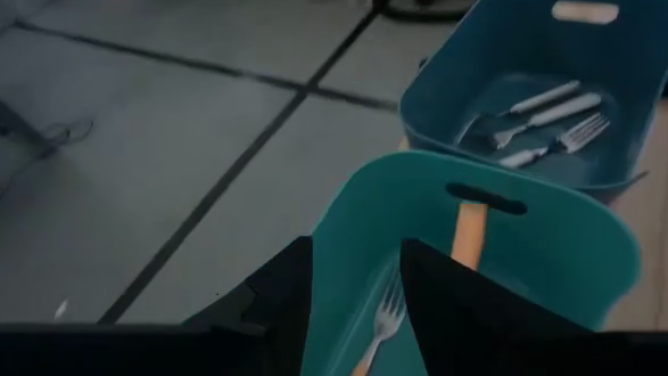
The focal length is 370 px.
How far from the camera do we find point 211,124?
77.50 inches

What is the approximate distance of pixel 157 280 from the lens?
1.416 m

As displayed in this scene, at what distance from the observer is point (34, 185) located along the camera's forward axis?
1.939 meters

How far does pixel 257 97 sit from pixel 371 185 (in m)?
1.867

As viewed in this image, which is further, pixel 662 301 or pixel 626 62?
pixel 626 62

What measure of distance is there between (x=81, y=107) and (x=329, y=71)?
164.3cm

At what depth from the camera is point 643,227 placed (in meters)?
0.332

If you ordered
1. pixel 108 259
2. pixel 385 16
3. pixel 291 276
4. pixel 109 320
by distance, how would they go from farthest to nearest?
1. pixel 385 16
2. pixel 108 259
3. pixel 109 320
4. pixel 291 276

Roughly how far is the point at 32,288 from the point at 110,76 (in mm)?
1604

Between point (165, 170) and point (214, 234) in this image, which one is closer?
point (214, 234)

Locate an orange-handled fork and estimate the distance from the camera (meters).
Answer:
[387, 320], 0.320 meters

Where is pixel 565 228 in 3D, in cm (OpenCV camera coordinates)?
(15.8, 2.8, 25.1)

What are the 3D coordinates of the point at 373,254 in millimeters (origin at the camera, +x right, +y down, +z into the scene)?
(36, 61, 336)

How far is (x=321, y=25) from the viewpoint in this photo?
2375 mm

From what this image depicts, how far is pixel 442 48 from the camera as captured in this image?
354mm

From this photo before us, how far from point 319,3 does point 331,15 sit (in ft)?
0.720

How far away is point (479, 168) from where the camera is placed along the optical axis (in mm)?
262

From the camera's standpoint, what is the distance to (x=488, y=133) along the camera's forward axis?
16.70 inches
